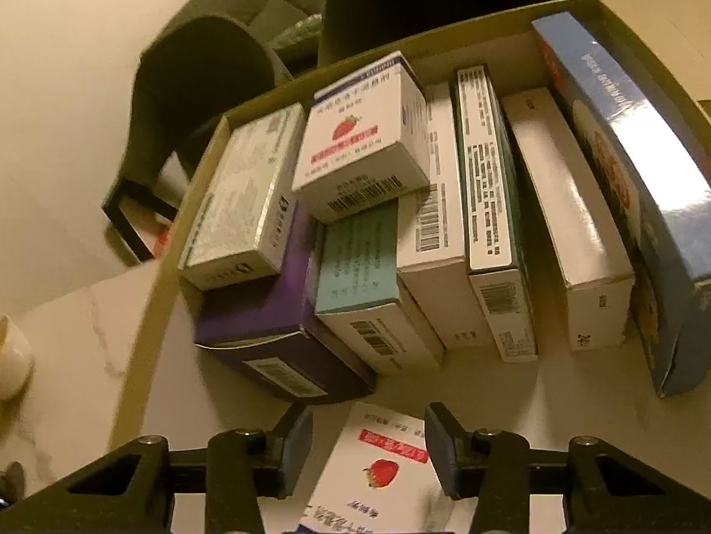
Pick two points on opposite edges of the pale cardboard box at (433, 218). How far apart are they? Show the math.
True span ~ 2.9 cm
Opposite edges: (397, 225), (463, 214)
Apparent span = sqrt((463 - 397)**2 + (225 - 214)**2) = 67 px
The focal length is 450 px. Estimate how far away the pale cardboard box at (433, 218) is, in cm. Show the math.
Depth = focal length * true span / apparent span = 450 * 2.9 / 67 = 19.5 cm
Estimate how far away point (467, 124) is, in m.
0.198
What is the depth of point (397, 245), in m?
0.187
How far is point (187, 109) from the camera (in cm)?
98.4
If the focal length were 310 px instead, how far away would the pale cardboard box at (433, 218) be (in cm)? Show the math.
Depth = focal length * true span / apparent span = 310 * 2.9 / 67 = 13.4 cm
